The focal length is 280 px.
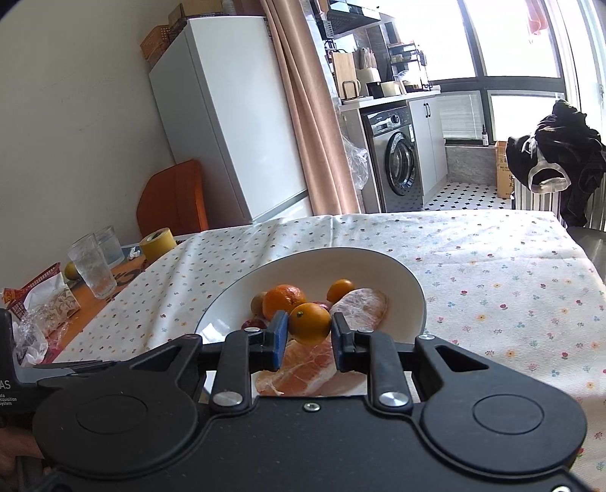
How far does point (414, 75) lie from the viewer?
215.9 cm

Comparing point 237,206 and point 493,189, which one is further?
point 493,189

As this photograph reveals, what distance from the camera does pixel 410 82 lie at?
2.08 m

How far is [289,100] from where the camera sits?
1.09m

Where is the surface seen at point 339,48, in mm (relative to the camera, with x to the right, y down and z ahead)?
(175, -1277, 1454)

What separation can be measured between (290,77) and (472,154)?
193.5 centimetres

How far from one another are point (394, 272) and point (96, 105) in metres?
1.47

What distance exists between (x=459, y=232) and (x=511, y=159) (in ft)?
2.61

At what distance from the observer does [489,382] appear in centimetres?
5.5

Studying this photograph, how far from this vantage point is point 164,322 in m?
0.32

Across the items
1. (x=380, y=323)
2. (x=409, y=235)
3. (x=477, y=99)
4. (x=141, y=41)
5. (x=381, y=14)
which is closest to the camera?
(x=380, y=323)

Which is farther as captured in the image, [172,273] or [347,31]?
[347,31]

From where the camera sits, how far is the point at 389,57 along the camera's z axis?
2186 mm

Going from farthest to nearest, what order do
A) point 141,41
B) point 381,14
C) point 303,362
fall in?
point 381,14
point 141,41
point 303,362

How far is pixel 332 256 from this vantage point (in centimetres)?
30.9

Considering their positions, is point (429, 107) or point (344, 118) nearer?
point (344, 118)

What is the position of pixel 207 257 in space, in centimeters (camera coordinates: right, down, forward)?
(-18.6, 1.5, 48.2)

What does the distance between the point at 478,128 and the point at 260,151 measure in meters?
2.19

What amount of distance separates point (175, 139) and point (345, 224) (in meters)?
1.12

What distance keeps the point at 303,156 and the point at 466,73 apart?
2.02 m

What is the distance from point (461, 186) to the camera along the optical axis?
2305 millimetres

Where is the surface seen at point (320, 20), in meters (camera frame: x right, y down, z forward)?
(0.049, -1.316, 1.224)

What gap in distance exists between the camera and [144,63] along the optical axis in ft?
3.36
